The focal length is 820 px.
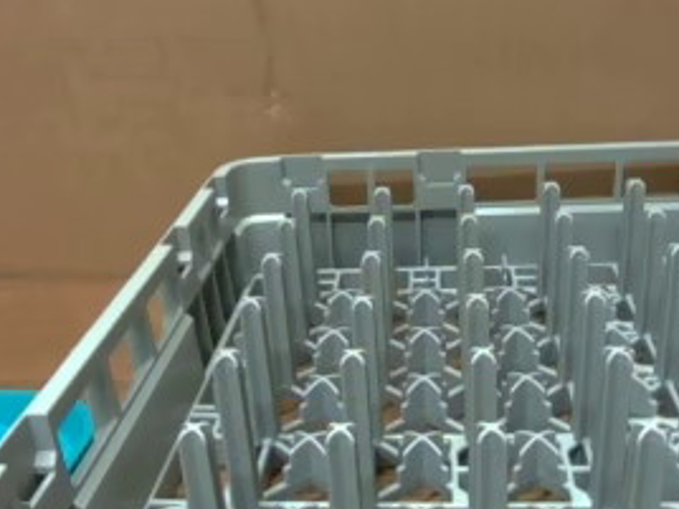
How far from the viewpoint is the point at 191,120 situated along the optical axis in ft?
2.025

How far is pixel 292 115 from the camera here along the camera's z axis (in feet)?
1.987

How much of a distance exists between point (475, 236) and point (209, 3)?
0.803 ft

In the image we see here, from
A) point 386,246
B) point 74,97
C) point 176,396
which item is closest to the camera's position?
point 176,396

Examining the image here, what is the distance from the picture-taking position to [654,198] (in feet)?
1.849

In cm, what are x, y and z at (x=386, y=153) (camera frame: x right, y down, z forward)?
(3.3, -6.9, 57.0)

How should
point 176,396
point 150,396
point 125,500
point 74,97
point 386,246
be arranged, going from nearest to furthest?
point 125,500 < point 150,396 < point 176,396 < point 386,246 < point 74,97

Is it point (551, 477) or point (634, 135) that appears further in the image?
point (634, 135)

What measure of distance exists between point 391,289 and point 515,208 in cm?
10.5

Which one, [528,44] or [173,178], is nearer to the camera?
[528,44]

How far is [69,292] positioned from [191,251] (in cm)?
22.7

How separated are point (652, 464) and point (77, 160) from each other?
0.501 m

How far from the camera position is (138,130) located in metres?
0.627

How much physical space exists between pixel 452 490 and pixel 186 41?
37.9 cm

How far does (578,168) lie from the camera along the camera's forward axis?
22.18 inches

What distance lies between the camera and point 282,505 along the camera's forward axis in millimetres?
361

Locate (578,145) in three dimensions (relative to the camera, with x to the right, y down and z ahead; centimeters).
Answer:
(16.2, -7.3, 55.6)

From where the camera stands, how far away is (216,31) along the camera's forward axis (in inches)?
23.23

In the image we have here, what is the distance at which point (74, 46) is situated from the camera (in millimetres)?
609

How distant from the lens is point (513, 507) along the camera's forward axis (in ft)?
1.143

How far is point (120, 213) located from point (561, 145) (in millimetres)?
340

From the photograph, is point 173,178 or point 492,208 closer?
point 492,208

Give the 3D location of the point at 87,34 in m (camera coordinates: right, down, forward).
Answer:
(-0.180, -0.157, 0.604)
